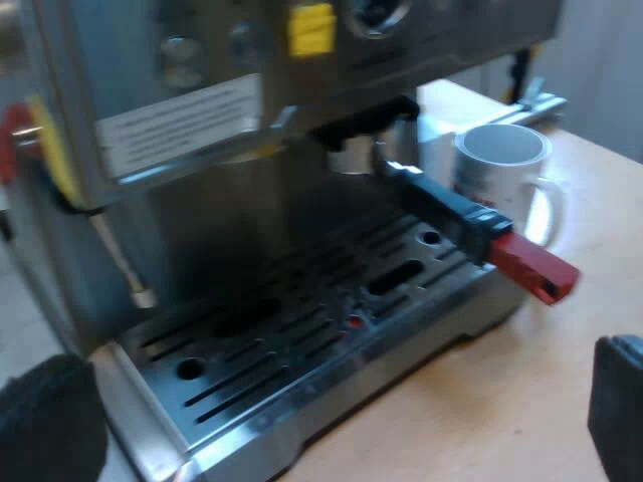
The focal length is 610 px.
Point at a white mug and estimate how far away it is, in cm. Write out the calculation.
Position in the image: (503, 176)
Edges: (458, 135), (563, 206)
Apparent size = √((563 - 458)² + (206 - 135)²) = 127 px
Actual size ≈ 11.3 cm
Distance = focal length × actual size / apparent size = 610 × 11.3 / 127 = 54.3 cm
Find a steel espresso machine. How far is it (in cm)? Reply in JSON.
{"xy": [246, 288], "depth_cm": 45.4}
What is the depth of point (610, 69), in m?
1.28
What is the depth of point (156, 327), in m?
0.42
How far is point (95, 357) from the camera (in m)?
0.41
